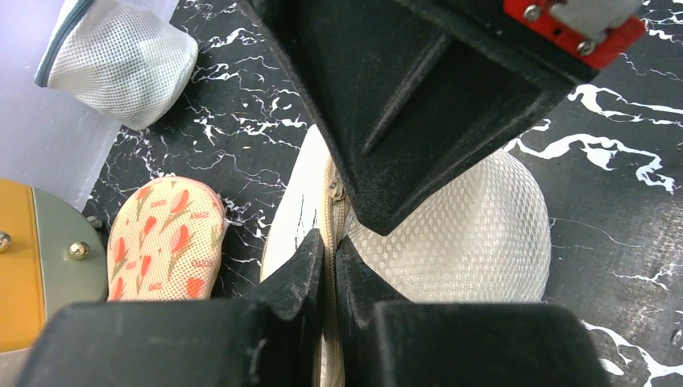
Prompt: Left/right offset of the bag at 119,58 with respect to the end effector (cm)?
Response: Close to 24.9 cm left.

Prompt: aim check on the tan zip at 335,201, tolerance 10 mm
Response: nope

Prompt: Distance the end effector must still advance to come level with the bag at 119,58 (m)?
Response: 0.295 m along the approach axis.

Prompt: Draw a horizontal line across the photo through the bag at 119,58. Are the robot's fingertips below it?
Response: Yep.

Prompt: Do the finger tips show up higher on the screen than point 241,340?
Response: Yep.

